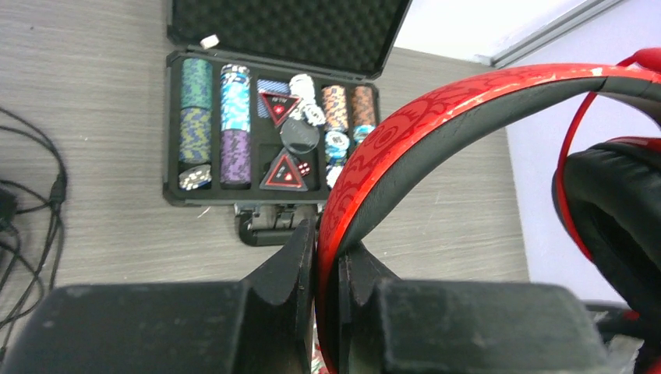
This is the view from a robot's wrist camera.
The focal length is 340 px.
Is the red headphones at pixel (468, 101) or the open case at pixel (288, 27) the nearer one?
red headphones
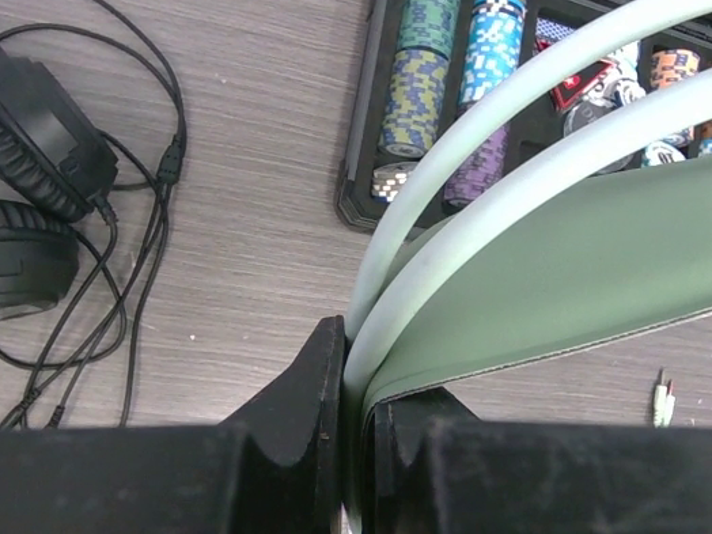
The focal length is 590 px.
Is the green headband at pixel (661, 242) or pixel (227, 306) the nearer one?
green headband at pixel (661, 242)
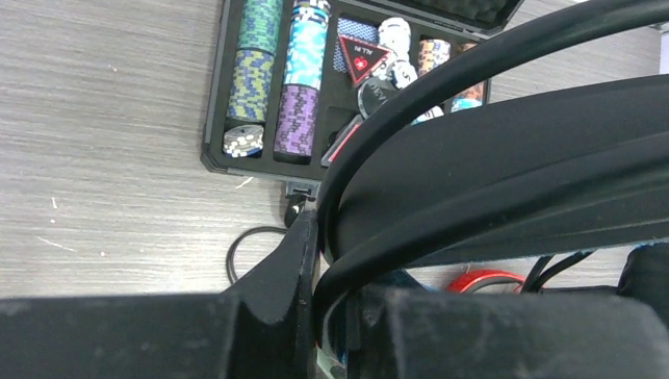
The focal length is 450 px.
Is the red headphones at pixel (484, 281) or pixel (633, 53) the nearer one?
red headphones at pixel (484, 281)
